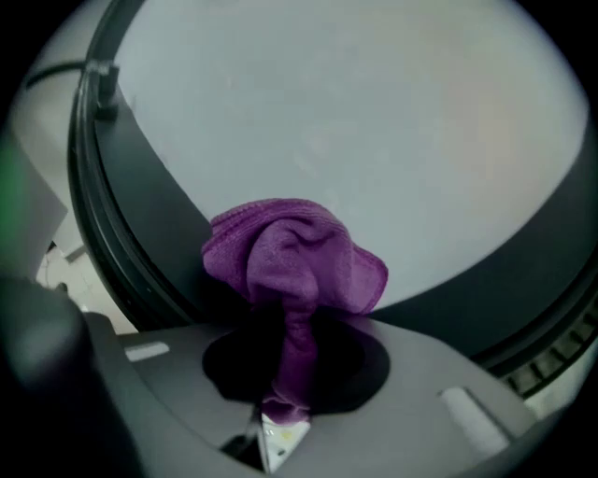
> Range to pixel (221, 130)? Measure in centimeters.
Pixel (221, 130) sits about 8.8 cm away.
